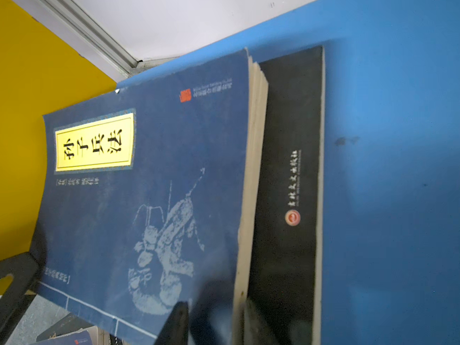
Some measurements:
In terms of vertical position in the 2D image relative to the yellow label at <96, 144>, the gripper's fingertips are further down.
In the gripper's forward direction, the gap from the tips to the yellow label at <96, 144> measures 3.7 inches.
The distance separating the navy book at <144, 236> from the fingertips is 2.1 inches.
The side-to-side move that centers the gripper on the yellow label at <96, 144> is 3.1 inches left.
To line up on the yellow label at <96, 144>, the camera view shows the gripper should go up.
